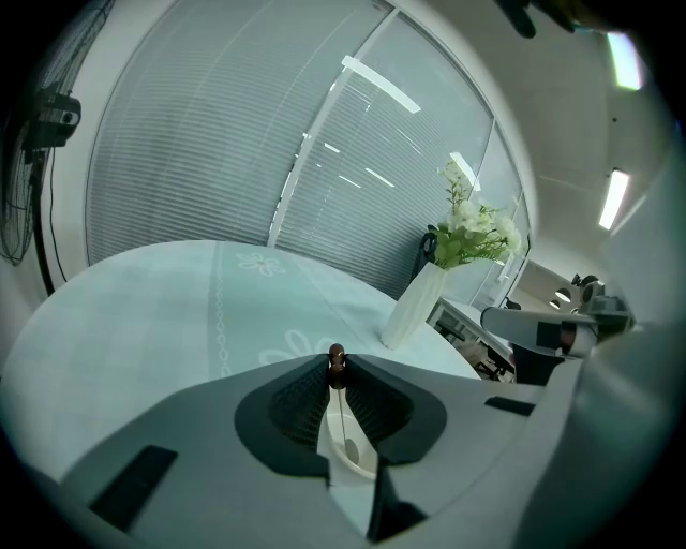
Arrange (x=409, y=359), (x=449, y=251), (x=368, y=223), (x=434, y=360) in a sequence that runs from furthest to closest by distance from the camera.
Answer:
(x=368, y=223) → (x=434, y=360) → (x=409, y=359) → (x=449, y=251)

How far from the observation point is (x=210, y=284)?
0.910 ft

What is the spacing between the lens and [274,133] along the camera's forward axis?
1.582 feet

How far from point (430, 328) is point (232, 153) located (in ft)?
3.369

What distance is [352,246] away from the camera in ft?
2.641

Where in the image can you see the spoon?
[338,364]

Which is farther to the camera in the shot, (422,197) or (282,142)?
(422,197)

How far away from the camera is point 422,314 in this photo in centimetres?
31.4

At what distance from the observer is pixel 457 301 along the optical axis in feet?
5.033

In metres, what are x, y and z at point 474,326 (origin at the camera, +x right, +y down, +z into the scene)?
(1.037, 0.402, 1.031)

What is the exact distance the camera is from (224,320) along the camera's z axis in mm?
224

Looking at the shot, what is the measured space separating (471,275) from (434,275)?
1.604 m

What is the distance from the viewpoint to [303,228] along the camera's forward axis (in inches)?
27.16

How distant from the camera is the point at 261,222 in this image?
2.033ft

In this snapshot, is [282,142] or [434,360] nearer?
[434,360]

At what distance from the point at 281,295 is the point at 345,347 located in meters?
0.188

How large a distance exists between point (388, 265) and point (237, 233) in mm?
805

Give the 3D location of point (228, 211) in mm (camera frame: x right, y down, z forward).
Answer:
(-458, -258, 554)
